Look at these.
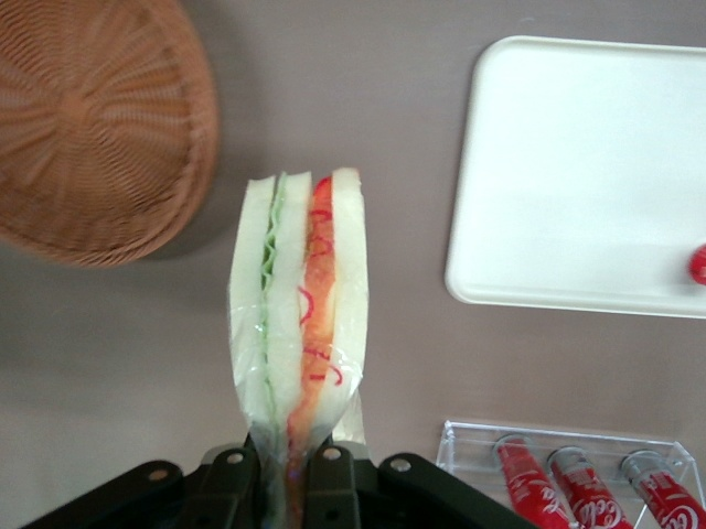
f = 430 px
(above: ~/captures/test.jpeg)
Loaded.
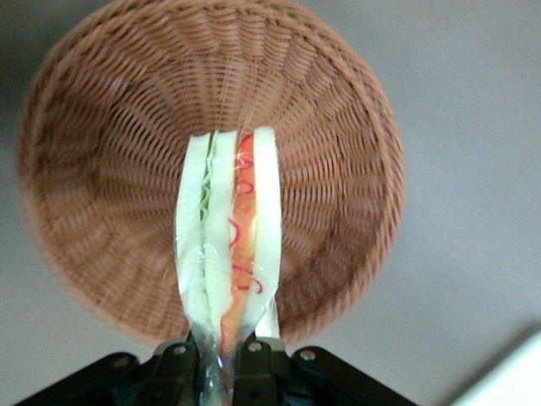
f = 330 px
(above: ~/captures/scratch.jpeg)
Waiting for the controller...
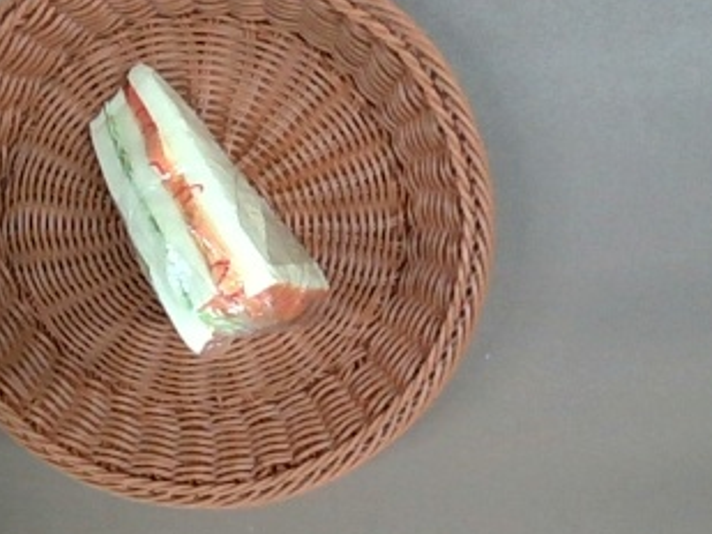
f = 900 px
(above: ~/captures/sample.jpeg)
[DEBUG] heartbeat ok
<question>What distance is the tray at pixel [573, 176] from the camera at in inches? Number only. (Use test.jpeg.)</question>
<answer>16.9</answer>
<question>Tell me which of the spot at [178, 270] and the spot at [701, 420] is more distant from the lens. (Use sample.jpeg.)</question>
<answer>spot at [701, 420]</answer>
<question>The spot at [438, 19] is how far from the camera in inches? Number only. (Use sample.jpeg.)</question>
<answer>18.7</answer>
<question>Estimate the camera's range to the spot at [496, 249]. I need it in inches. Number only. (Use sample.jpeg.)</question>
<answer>20.0</answer>
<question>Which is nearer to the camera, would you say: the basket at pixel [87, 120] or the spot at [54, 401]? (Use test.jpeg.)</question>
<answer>basket at pixel [87, 120]</answer>
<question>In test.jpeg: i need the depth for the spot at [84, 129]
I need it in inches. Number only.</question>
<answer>16.5</answer>
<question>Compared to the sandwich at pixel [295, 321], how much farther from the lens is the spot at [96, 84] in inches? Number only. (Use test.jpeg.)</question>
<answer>11.0</answer>
